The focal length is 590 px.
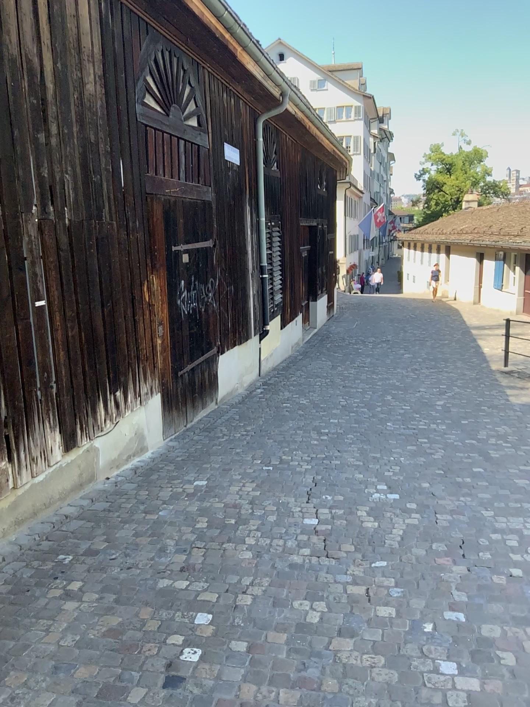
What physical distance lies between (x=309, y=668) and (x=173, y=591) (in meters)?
0.93

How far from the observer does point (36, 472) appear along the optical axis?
4008 millimetres

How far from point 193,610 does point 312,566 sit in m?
0.78

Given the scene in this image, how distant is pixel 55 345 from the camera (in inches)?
165

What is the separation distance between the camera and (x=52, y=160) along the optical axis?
4.15 metres

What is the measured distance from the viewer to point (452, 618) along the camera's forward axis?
9.23ft

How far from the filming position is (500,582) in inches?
124

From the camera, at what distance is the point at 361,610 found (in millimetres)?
2902

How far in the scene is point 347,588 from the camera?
3.12m

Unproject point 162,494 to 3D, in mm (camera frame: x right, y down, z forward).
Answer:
(-805, 1114, 4598)

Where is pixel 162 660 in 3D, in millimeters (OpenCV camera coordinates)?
(-444, 1327, 2535)

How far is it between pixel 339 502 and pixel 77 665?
7.62 feet

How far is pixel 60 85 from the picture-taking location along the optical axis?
427cm

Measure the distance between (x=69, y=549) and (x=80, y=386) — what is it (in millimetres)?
1342

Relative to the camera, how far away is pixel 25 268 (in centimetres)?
384

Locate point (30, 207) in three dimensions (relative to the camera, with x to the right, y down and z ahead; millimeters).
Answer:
(-1532, -937, 3830)
